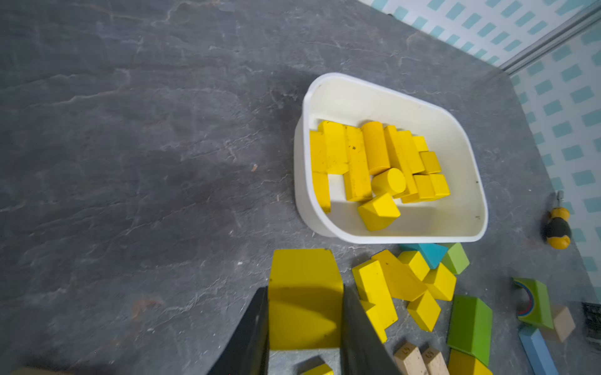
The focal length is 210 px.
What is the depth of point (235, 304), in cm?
18.1
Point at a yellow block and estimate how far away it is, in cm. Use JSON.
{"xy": [304, 282], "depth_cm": 8.2}
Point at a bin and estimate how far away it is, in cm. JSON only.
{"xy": [390, 94], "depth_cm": 24.5}
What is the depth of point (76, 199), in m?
0.161
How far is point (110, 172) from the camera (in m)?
0.174
